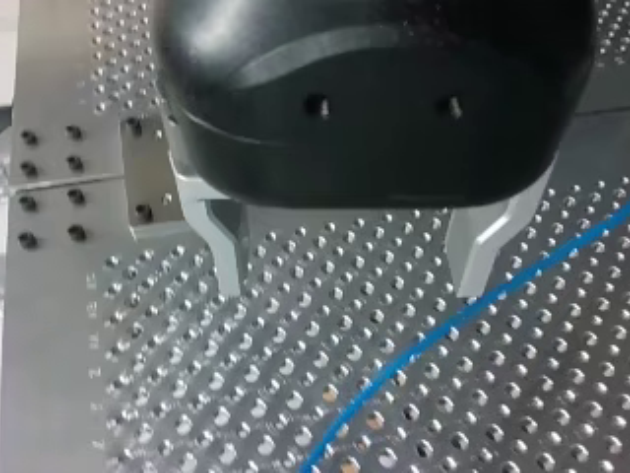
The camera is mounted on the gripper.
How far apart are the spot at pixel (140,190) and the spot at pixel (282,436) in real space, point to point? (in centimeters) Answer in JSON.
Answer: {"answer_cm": 18.8}
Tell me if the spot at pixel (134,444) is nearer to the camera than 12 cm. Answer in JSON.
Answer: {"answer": false}
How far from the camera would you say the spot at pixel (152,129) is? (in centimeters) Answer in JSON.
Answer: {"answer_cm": 43.2}
